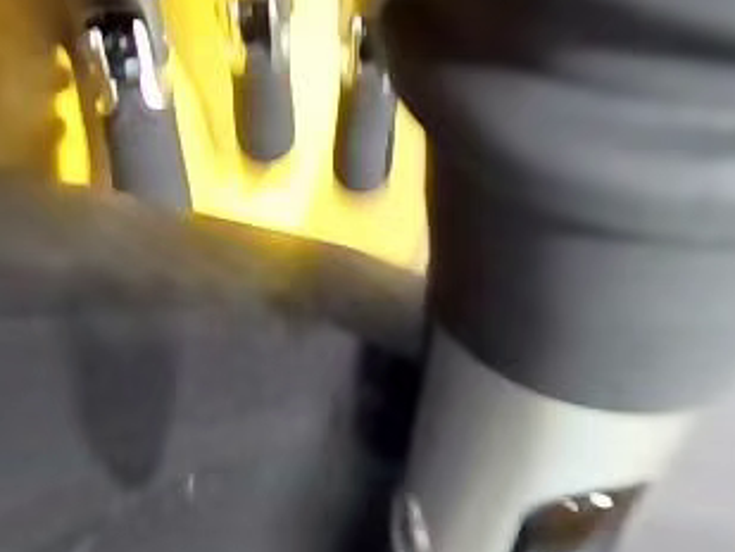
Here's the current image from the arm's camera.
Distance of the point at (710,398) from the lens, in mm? ~76 millimeters.
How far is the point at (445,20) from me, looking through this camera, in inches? ~2.5 inches.
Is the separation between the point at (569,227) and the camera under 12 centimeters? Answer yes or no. Yes.
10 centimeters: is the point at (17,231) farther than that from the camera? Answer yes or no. No.
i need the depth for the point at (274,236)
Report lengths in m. ~0.121 meters.
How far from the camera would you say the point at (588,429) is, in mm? ~76 millimeters.
